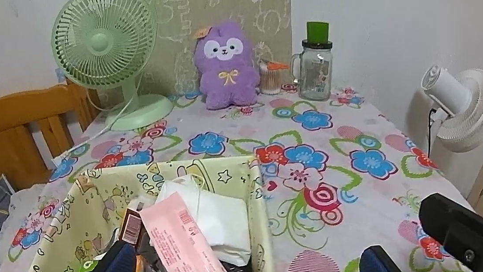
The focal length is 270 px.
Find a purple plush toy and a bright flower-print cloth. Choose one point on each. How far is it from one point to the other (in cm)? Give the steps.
Purple plush toy: at (222, 54), depth ≈ 57.6 cm
Bright flower-print cloth: at (347, 183), depth ≈ 37.1 cm
Offset in the image plane ≈ 34.2 cm
Depth offset = 57.6 - 37.1 = 20.5 cm
Distance = sqrt(offset in the image plane^2 + depth offset^2) = sqrt(34.2^2 + 20.5^2) = 39.9 cm
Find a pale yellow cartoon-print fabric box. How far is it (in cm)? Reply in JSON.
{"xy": [83, 225], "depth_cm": 24.1}
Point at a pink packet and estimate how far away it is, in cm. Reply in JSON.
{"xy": [193, 266], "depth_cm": 18.8}
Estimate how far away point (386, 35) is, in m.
0.668
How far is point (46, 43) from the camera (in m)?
0.557
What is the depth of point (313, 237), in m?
0.300
